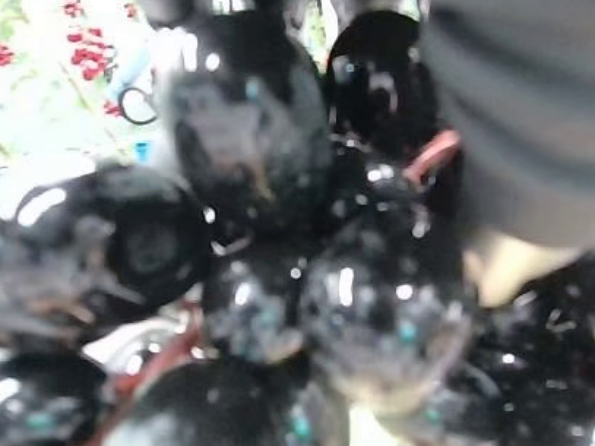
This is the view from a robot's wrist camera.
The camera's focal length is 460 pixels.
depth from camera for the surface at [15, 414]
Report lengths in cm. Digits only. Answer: 6.7
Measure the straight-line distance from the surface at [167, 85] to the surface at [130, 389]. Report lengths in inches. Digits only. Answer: 1.9
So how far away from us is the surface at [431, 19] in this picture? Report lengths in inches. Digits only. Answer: 2.0
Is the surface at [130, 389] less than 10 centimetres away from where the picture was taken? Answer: Yes.
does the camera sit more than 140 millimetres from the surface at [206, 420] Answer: No.
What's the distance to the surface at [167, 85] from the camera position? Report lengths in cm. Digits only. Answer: 6.8
